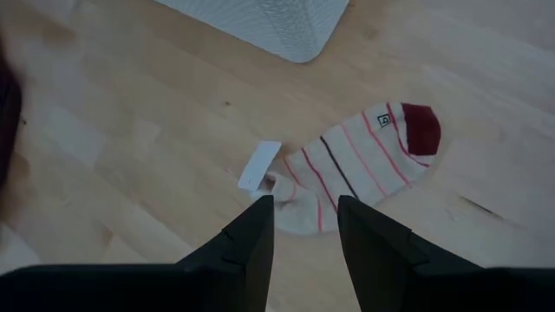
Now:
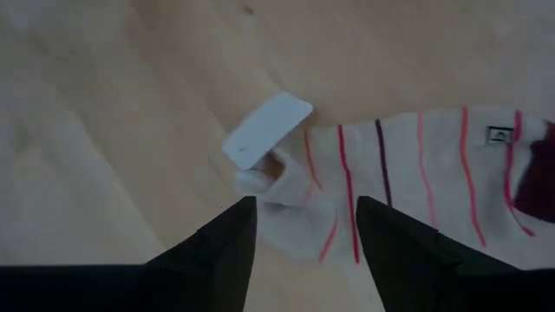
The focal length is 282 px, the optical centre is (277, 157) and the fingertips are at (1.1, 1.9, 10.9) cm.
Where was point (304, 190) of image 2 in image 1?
[292, 190]
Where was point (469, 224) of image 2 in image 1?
[394, 173]
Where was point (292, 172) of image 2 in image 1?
[281, 182]
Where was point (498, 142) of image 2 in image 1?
[387, 123]
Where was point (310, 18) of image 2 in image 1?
[263, 94]
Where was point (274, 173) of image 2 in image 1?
[272, 187]
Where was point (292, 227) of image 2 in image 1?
[294, 216]
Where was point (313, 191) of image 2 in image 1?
[298, 189]
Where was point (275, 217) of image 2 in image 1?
[281, 211]
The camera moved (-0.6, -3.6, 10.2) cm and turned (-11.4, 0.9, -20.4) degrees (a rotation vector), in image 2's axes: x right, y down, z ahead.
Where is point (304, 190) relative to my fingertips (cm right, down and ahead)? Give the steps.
Match in image 1: (292, 190)
Lens distortion: small
Without the rotation = (292, 190) rotated by (11.4, -0.9, 20.4) degrees = (285, 137)
Parallax in y = 137 - 190 = -53 px
Pixels from centre = 137 - 157 = -20 px
Depth = (focal length * move down - pixels from centre * move ahead) / parallax = (282 * (-3.6) - (-20) * 10.2) / (-53) = (-1015.2 - (-204)) / (-53) = -811.2 / (-53) = 15.3 cm
Right of the camera = (x - centre x) * depth / focal length = (304 - 277) * 15.3 / 282 = 1.5 cm
Down from the camera = (y - centre y) * depth / focal length = (190 - 157) * 15.3 / 282 = 1.8 cm
From the fingertips = (right, down, depth) - fingertips = (1.5, 1.8, 15.3) - (1.1, 1.9, 10.9) = (0.4, -0.1, 4.4) cm
Between the fingers? no
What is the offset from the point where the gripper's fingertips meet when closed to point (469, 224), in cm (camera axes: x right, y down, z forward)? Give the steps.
Match in image 1: (394, 173)
Lens distortion: small
Without the rotation = (394, 173) rotated by (11.4, -0.9, 20.4) degrees = (385, 157)
Parallax in x = 385 - 469 = -84 px
Pixels from centre = 385 - 277 = 108 px
Depth = (focal length * move right - pixels from centre * move ahead) / parallax = (282 * (-0.6) - 108 * 10.2) / (-84) = (-169.2 - 1101.6) / (-84) = -1270.8 / (-84) = 15.1 cm
Right of the camera = (x - centre x) * depth / focal length = (469 - 277) * 15.1 / 282 = 10.3 cm
Down from the camera = (y - centre y) * depth / focal length = (224 - 157) * 15.1 / 282 = 3.6 cm
From the fingertips = (right, down, depth) - fingertips = (10.3, 3.6, 15.1) - (1.1, 1.9, 10.9) = (9.2, 1.7, 4.2) cm
Between the fingers? no
